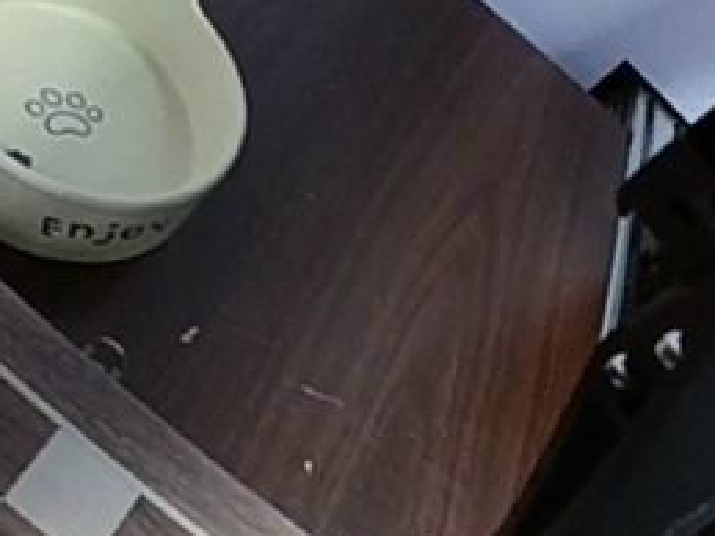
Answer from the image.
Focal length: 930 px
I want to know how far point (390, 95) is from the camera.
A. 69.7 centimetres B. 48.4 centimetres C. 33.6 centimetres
B
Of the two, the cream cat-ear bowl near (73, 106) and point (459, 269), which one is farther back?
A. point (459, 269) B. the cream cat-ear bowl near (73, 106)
A
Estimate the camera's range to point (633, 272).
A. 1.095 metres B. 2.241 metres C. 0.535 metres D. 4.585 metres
C
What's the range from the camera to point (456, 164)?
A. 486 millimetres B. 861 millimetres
A
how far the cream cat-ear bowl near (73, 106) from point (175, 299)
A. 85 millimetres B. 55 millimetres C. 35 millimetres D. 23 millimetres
A
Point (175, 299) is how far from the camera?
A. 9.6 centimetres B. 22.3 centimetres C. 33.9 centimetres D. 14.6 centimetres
C
